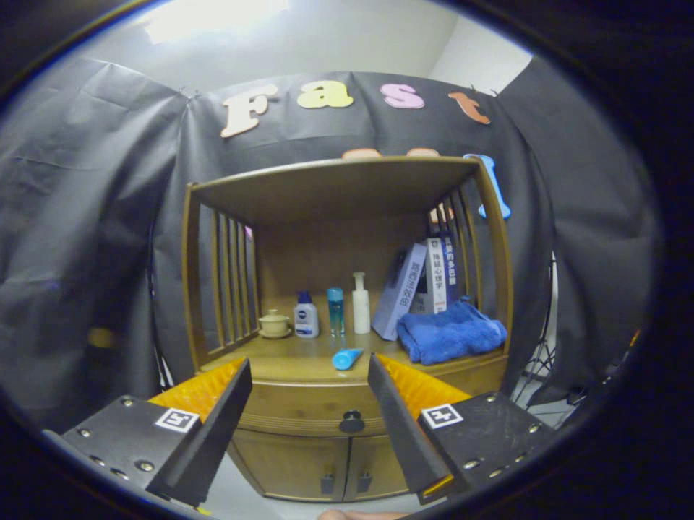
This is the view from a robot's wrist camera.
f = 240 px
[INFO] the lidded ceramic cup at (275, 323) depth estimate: 578mm
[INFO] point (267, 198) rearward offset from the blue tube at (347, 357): 134mm
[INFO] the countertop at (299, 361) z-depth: 402mm
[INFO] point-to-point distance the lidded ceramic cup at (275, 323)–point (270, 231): 328mm
